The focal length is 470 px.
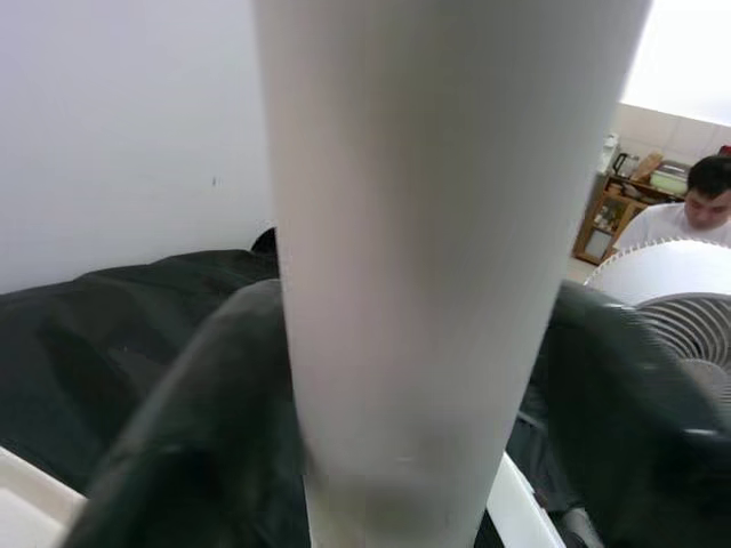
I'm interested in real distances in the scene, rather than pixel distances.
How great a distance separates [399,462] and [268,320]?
0.028 meters

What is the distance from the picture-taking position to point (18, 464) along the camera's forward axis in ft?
1.000

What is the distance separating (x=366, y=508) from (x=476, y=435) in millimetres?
21

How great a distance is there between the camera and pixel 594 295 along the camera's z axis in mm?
74

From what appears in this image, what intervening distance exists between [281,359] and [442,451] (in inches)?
1.01

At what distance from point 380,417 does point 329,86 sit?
42 mm

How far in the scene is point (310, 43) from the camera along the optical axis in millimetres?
51

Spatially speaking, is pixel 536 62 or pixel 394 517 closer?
pixel 536 62

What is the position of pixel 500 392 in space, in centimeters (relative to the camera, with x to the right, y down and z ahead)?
(1.7, 1.6, 6.1)

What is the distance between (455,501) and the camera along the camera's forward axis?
7.0 cm

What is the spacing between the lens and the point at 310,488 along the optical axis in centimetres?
7.5

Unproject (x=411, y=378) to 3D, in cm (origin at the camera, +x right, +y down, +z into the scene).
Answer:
(0.5, 1.3, 5.7)

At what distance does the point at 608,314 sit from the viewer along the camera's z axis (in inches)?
2.70

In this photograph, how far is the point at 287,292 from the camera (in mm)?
61

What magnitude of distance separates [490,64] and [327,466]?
0.057m

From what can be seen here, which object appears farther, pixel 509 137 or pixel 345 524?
pixel 345 524

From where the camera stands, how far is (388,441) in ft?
0.204

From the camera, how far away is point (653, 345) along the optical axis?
0.204 feet

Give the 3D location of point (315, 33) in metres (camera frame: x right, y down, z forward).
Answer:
(-0.006, -0.026, 0.050)

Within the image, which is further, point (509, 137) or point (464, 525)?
point (464, 525)
